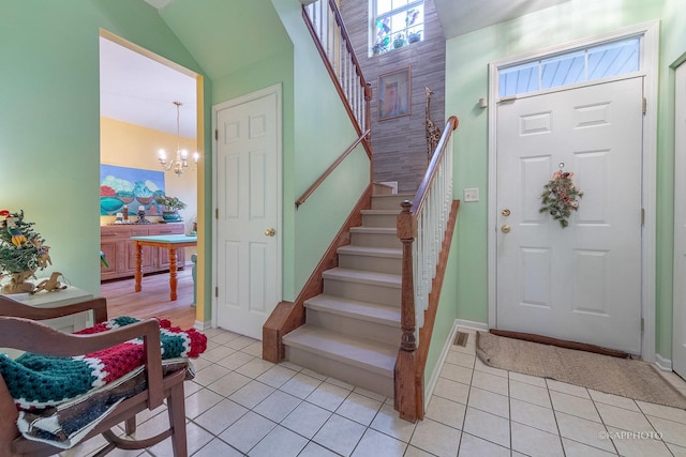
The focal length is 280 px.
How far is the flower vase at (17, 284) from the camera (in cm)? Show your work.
Edges: (1, 287), (35, 286)
Physical span: about 17.5 cm
Span in the image = sqrt((35 - 1)^2 + (287 - 286)^2) = 34 px
Distance from the camera = focal length * physical span / span in the image = 280 * 17.5 / 34 = 144.1 cm
